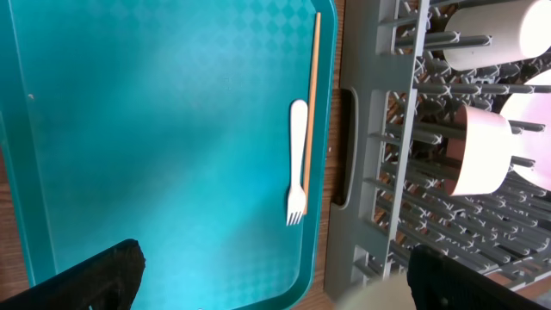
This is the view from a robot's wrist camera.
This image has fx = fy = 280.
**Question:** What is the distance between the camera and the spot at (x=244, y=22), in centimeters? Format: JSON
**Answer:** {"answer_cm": 27.9}

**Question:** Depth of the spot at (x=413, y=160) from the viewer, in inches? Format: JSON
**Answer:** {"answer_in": 15.1}

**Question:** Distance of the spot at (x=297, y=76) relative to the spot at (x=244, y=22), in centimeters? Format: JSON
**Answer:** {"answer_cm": 8.0}

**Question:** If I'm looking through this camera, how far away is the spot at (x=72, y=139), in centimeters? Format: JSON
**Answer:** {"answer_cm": 24.6}

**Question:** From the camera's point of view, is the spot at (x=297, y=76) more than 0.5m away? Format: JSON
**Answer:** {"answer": false}

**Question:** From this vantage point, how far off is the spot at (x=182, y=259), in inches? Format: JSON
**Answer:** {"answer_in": 12.5}

